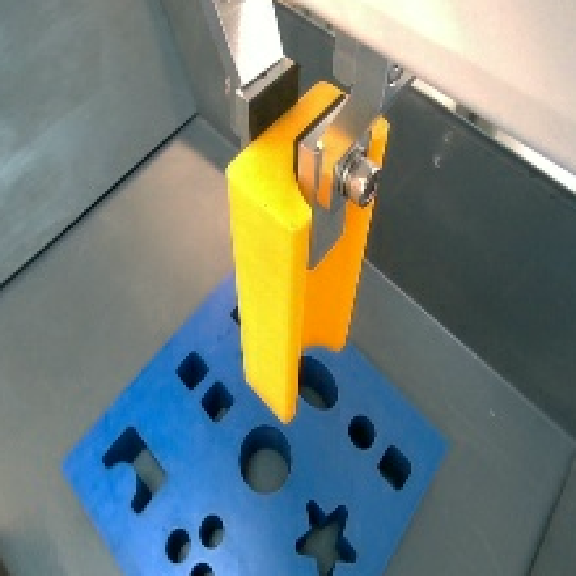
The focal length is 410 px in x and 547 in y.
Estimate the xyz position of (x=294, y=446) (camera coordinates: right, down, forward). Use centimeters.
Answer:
(0.5, 9.8, 33.4)

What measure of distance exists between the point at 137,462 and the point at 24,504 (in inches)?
4.02

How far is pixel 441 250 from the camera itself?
402 mm

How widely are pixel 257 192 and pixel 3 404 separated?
0.397 m

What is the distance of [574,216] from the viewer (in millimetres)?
297

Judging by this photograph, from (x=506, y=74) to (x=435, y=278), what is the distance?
14.89 inches

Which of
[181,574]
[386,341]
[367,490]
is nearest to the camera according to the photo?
[181,574]

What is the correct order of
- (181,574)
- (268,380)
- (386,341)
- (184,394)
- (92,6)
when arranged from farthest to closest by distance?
1. (92,6)
2. (386,341)
3. (184,394)
4. (181,574)
5. (268,380)

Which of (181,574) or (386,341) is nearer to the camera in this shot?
(181,574)

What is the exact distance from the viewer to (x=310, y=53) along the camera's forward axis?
377 mm

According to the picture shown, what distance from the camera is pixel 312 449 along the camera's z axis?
0.334 meters

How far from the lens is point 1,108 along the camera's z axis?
40.9cm

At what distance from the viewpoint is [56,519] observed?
1.135ft

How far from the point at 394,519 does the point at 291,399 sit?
17.9 centimetres

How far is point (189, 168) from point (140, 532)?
34.7cm

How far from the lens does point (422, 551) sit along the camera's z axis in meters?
0.349

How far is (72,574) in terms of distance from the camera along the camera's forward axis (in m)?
0.329

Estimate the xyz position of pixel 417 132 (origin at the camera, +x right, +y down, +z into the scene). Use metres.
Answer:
(0.111, -0.101, 0.359)

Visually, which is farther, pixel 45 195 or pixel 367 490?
pixel 45 195

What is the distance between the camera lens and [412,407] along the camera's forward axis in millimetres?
351

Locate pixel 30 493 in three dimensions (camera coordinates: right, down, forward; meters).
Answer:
(-0.234, 0.140, 0.354)

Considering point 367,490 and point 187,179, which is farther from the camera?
point 187,179
